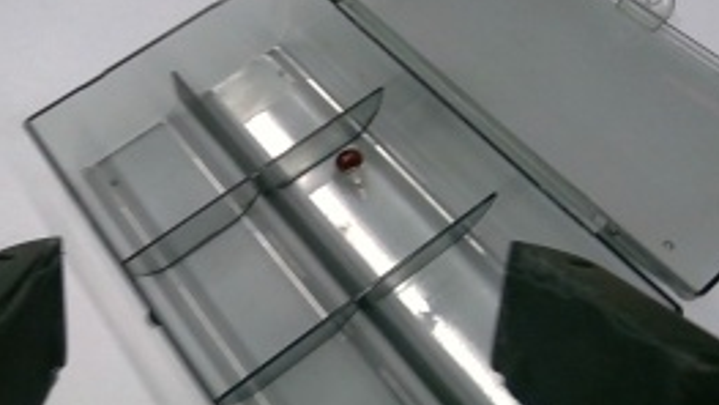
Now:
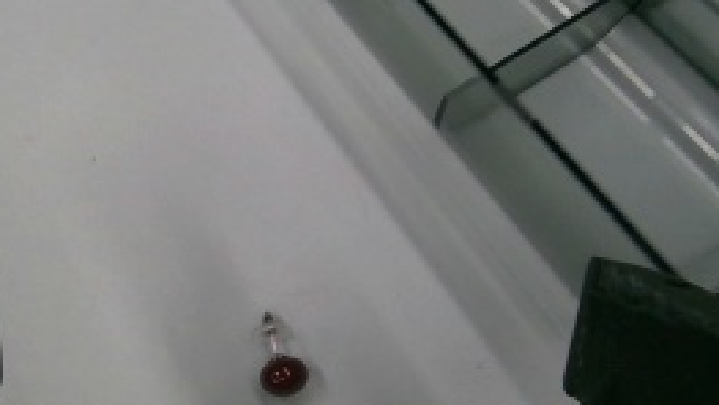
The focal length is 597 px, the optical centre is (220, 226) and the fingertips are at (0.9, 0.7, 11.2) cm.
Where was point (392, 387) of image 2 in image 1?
out of view
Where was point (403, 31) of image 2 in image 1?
[197, 323]
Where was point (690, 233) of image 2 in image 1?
out of view
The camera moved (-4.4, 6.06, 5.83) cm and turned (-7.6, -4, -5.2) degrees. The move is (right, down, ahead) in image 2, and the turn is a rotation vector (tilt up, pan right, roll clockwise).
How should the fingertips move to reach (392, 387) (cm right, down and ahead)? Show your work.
Match in image 1: out of view, so can't triangulate
Estimated depth ≈ 14.0 cm
Right of the camera = (x − centre x) × depth ÷ focal length = (392 − 220) × 14.0 ÷ 597 = 4.0 cm
Down from the camera = (y − centre y) × depth ÷ focal length = (387 − 226) × 14.0 ÷ 597 = 3.8 cm
From the fingertips = (right, down, depth) − fingertips = (4.0, 3.8, 14.0) − (0.9, 0.7, 11.2) = (3.1, 3.1, 2.8) cm
Between the fingers? no
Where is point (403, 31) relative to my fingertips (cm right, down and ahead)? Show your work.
Match in image 1: (197, 323)
Lens distortion: small
Corrected for the turn = (197, 323) rotated by (7.6, 4, 5.2) degrees = (234, 242)
Shift in y = 242 − 31 = 211 px
Pixels from centre = 242 − 226 = 16 px
Depth = (focal length × move down − pixels from centre × move ahead) ÷ shift = (597 × 6.06 − 16 × 5.83) ÷ 211 = (3617.82 − 93.28) ÷ 211 = 3524.54 ÷ 211 = 16.7 cm
Right of the camera = (x − centre x) × depth ÷ focal length = (403 − 220) × 16.7 ÷ 597 = 5.1 cm
Down from the camera = (y − centre y) × depth ÷ focal length = (31 − 226) × 16.7 ÷ 597 = -5.5 cm
From the fingertips = (right, down, depth) − fingertips = (5.1, -5.5, 16.7) − (0.9, 0.7, 11.2) = (4.2, -6.2, 5.5) cm
Between the fingers? no
